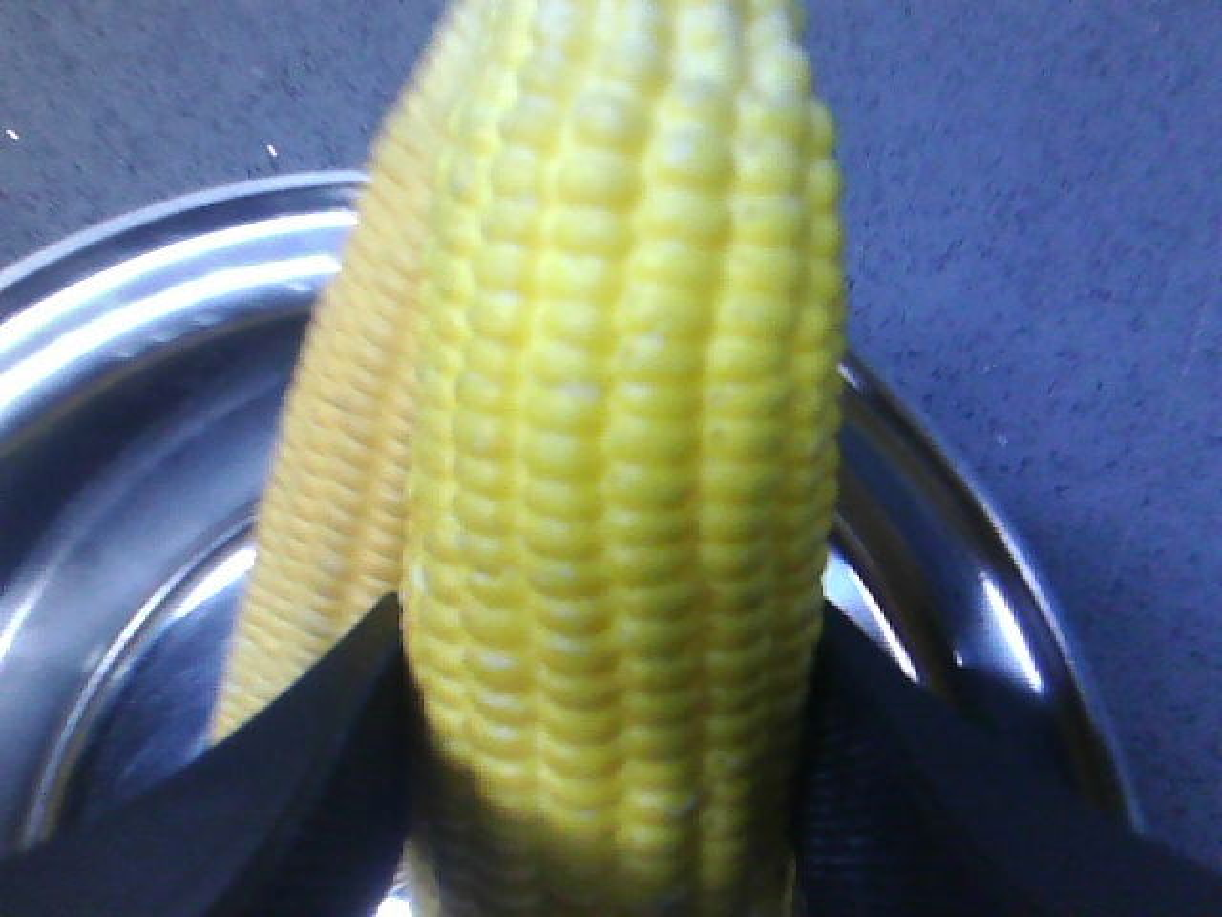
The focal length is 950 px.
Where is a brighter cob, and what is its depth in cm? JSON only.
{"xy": [621, 478], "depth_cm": 8.2}
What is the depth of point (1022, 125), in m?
0.32
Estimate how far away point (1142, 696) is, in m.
0.25
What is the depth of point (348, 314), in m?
0.11
